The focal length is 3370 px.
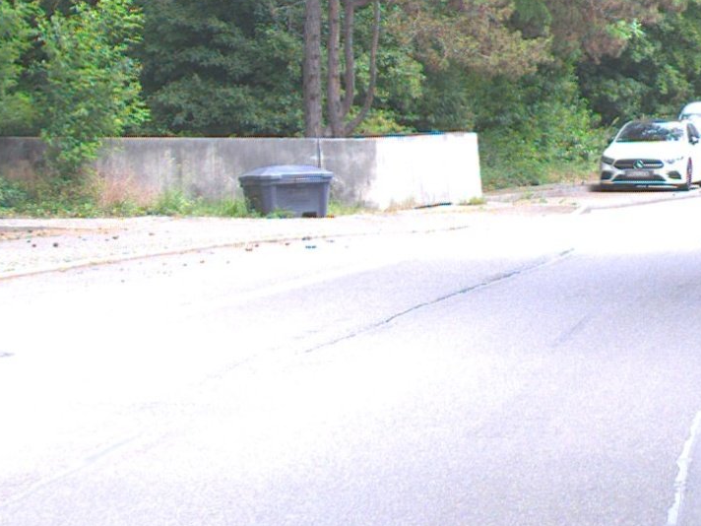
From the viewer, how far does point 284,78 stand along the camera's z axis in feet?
193

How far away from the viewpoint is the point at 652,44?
69.2 m

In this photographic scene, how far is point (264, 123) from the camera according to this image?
188 feet

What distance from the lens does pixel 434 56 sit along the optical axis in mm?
60094

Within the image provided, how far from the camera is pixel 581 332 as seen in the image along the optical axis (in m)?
22.8

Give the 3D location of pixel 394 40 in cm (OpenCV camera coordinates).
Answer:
(77, -392, 5997)

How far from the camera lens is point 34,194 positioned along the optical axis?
144 ft

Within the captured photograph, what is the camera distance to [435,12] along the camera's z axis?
52.7m

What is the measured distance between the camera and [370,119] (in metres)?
54.9

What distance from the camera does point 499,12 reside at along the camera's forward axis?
5336 cm
